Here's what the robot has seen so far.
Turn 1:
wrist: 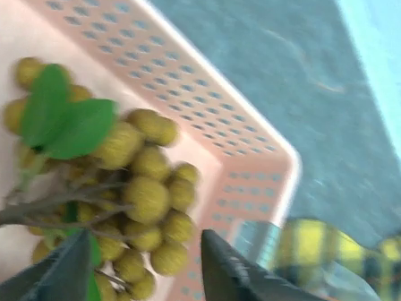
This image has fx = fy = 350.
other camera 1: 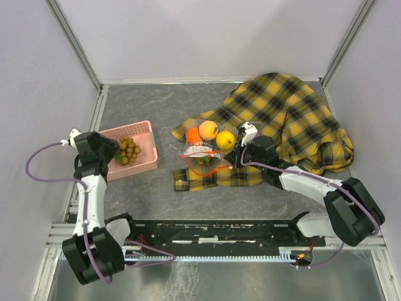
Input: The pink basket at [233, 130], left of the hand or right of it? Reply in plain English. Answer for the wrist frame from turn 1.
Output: Right, I think.
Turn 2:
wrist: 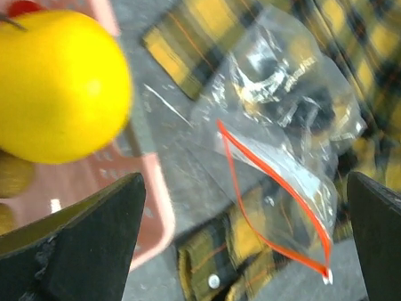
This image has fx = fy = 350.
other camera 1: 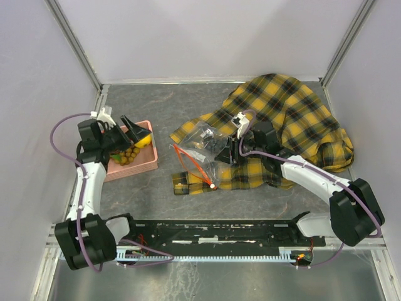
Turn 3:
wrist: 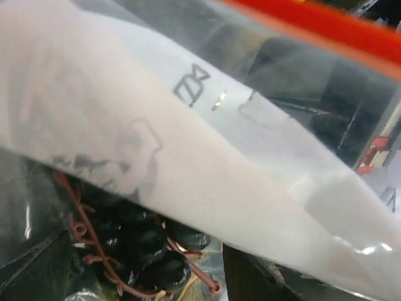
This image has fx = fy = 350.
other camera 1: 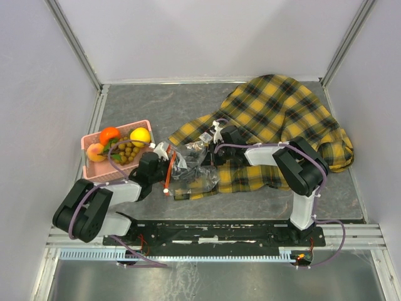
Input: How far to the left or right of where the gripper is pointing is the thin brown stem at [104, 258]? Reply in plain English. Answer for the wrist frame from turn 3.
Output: Probably 0.7 inches to the left.
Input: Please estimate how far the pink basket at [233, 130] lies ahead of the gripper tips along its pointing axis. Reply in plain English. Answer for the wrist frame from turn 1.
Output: Something like 5.6 inches.
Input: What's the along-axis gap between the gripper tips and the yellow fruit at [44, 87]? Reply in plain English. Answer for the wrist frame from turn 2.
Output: Close to 1.3 inches.
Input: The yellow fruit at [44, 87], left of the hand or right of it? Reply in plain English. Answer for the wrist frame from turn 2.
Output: From what I can see, left.
